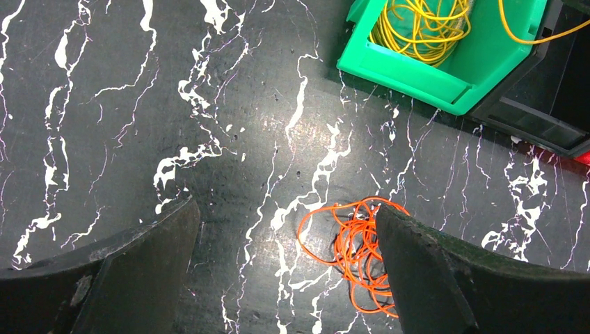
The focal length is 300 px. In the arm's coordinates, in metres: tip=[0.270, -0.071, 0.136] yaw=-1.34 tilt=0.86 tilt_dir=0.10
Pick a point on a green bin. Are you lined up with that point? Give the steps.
Green bin: at (451, 86)
Where the gripper would land if lowered vertically: (266, 186)
Gap right in the image ≈ 0.146 m
Gap up in the image ≈ 0.083 m
Image right, in the arm's axes = (cos(yaw), sin(yaw)) = (cos(-1.34), sin(-1.34)) = (0.229, -0.973)
Image up, in the arm's axes = (-sin(yaw), cos(yaw)) = (0.973, 0.229)
Move = gap right × image right + gap up × image up = 0.146 × (0.229, -0.973) + 0.083 × (0.973, 0.229) = (0.114, -0.123) m
New position = tip + move = (0.270, -0.071) + (0.114, -0.123) = (0.384, -0.194) m
Distance to move = √(0.114² + (-0.123)²) = 0.168 m
Lined up (within 0.02 m)? 0.168 ≥ 0.02, so no
